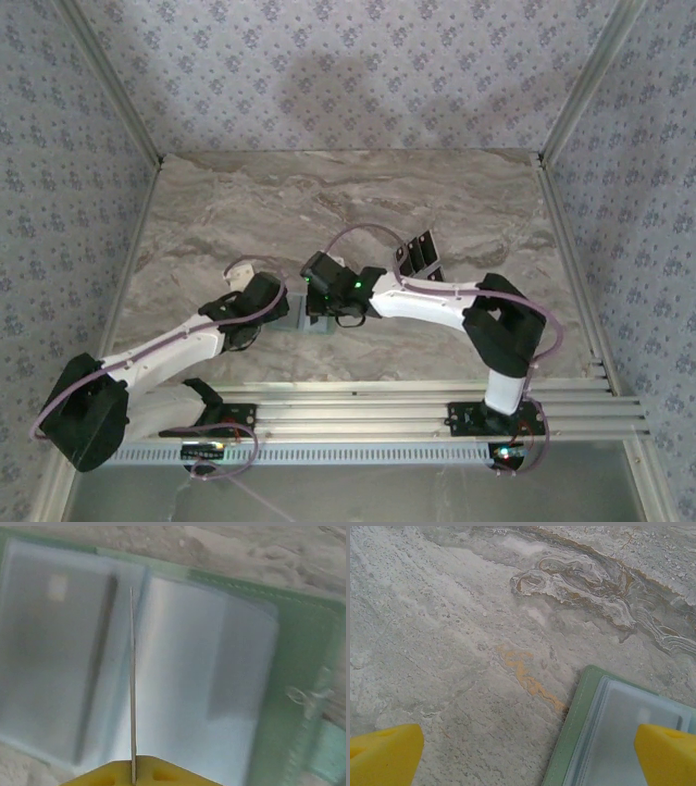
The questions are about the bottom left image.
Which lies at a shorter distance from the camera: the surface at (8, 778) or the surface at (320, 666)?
The surface at (320, 666).
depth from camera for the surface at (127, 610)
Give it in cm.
About 16.0 cm.
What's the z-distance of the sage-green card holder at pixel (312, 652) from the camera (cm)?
About 14.5 cm.
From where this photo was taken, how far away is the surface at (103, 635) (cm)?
About 16.3 cm.
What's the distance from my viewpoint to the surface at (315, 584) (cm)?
About 14.2 cm.
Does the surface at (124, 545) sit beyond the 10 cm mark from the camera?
Yes.
